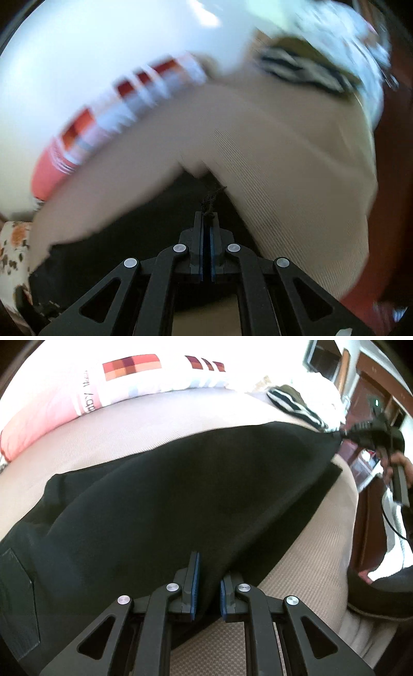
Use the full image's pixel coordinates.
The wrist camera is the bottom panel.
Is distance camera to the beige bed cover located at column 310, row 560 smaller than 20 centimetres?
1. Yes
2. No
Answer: 1
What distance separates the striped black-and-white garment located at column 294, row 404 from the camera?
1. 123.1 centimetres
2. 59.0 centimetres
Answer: 2
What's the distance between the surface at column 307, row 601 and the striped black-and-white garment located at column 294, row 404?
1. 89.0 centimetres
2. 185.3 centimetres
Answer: 1
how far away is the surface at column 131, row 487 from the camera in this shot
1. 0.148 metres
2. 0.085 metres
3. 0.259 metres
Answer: 1
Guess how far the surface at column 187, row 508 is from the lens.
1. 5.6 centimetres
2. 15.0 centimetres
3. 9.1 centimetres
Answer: 2
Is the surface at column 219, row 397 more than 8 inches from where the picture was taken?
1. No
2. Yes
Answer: 2
